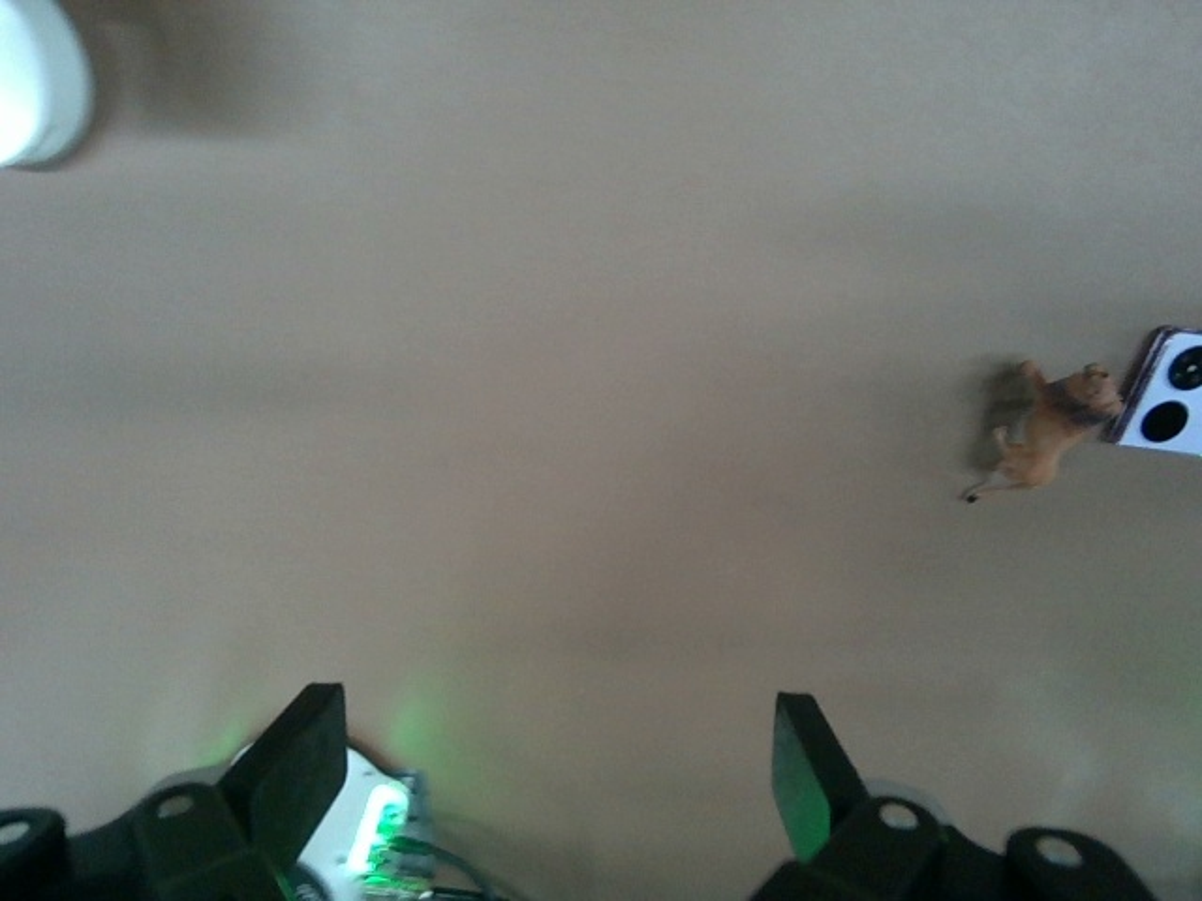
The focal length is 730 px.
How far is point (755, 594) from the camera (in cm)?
59.1
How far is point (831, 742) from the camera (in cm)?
12.8
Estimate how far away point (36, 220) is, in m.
0.471
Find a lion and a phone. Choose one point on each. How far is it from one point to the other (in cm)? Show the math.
Lion: pixel (1043, 427), depth ≈ 46.7 cm
Phone: pixel (1169, 393), depth ≈ 48.7 cm
Offset across the image ≈ 10.1 cm
Depth offset = 48.7 − 46.7 = 2.0 cm
Total distance = √(offset across the image² + depth offset²) = √(10.1² + 2.0²) = 10.3 cm
